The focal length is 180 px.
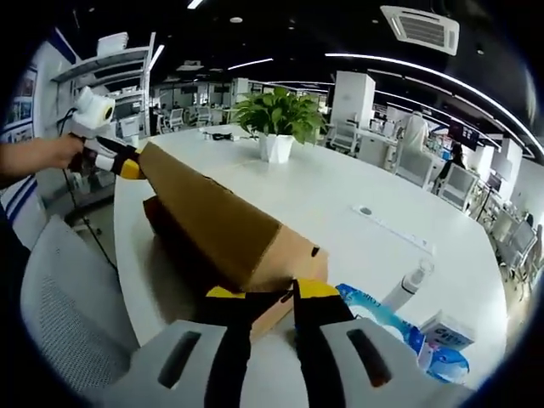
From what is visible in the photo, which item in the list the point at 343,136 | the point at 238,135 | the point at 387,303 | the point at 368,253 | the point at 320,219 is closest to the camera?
the point at 387,303

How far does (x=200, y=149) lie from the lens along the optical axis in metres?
0.903

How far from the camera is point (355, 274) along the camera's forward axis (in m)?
0.288

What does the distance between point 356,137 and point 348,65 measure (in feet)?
10.335

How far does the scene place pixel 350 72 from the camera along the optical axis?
13.749 feet

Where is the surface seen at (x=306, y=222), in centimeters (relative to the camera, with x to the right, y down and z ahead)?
(8.0, 5.1, 42.0)

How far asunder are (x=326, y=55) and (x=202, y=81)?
15.501 feet

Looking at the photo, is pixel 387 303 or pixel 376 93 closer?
pixel 387 303

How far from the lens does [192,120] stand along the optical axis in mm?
5379

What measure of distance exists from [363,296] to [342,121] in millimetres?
3398

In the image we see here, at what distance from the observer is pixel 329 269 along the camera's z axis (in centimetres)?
30.1

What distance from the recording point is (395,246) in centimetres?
35.5

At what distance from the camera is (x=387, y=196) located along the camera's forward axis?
0.586m

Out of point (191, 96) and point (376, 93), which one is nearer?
point (376, 93)

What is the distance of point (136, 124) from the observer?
1.605 m

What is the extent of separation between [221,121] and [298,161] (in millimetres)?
5439

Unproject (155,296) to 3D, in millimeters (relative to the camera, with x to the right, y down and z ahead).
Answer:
(-188, 152, 210)
